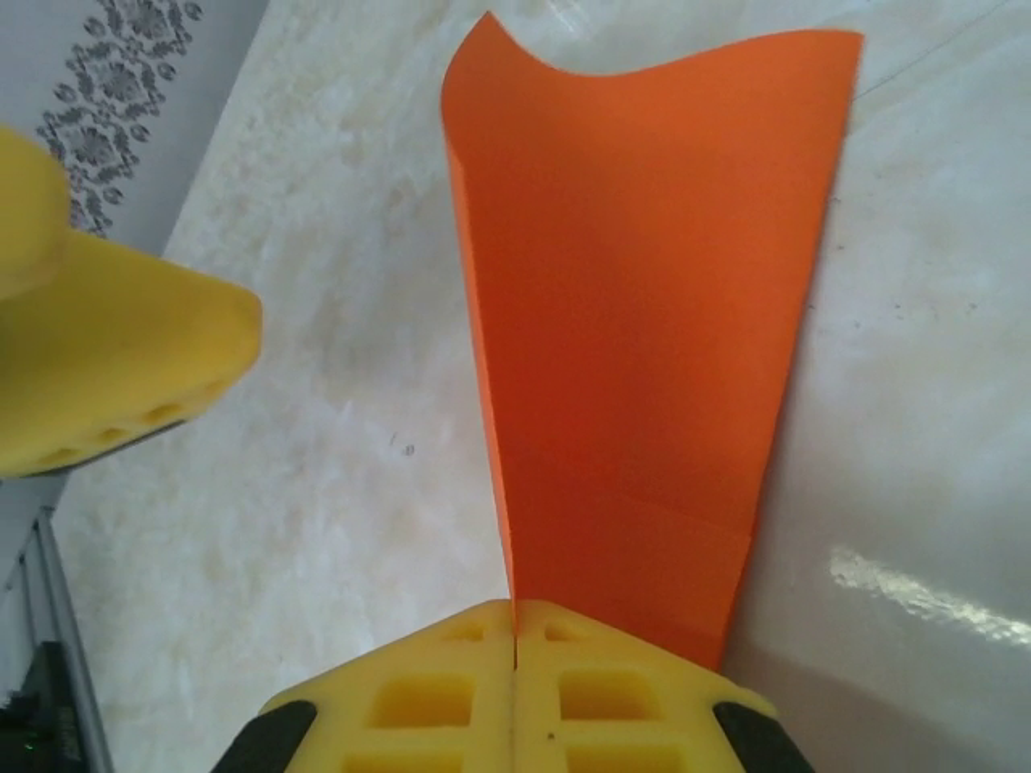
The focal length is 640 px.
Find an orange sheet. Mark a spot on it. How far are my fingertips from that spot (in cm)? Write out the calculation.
Where the fingertips would meet: at (520, 632), depth ≈ 9.3 cm
Orange sheet: at (638, 210), depth ≈ 14.2 cm
Forward = object depth - fingertip depth = 14.2 - 9.3 = 4.9 cm
Right of the fingertips ≈ 2.7 cm
Down from the fingertips ≈ -7.6 cm
Total distance = sqrt(forward^2 + right^2 + down^2) = sqrt(4.9^2 + 2.7^2 + (-7.6)^2) = 9.4 cm
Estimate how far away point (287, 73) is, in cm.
41.5
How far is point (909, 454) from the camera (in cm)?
9.7
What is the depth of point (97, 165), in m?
0.520
